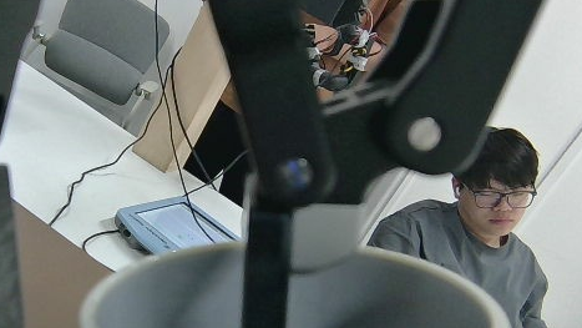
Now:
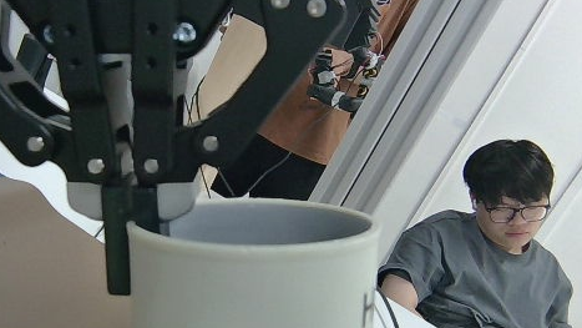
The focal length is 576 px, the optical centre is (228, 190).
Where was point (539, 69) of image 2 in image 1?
[524, 56]
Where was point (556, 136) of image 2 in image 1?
[536, 126]
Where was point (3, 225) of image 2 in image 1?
out of view
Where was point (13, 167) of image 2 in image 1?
out of view
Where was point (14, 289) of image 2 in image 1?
out of view
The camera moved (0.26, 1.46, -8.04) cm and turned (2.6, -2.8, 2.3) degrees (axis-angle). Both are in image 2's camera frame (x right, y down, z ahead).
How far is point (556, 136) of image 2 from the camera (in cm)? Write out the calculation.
Same point in image 1: (536, 126)
Lens distortion: small
Without the rotation = (536, 126) rotated by (-2.6, 2.8, -2.3) degrees = (569, 138)
Disparity in x = 569 - 556 = 13 px
Pixels from centre = 569 - 228 = 341 px
Depth = (focal length * move right - pixels from centre * move ahead) / disparity = (576 * 0.26 - 341 * (-8.04)) / 13 = (149.76 - (-2741.64)) / 13 = 2891.4 / 13 = 222.4 cm
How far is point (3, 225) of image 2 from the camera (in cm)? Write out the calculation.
Same point in image 1: out of view, so can't triangulate
Estimated depth ~ 64.2 cm
